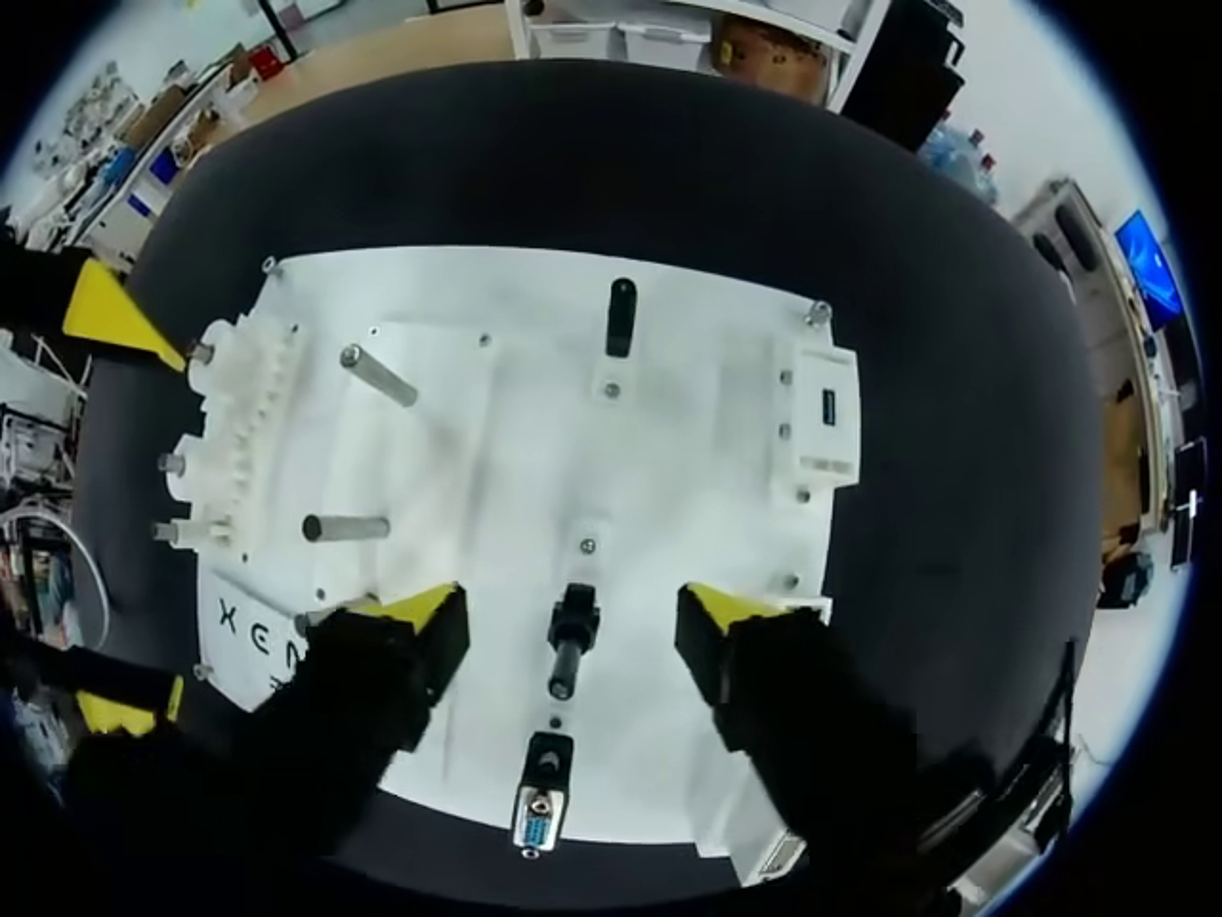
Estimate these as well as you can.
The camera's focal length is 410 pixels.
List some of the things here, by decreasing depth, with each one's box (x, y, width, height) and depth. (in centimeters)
1. white plastic board: [199, 248, 633, 594]; 13.8 cm
2. metal standoff rod: [340, 344, 78, 63]; 9.8 cm
3. metal standoff rod: [302, 514, 88, 29]; 9.1 cm

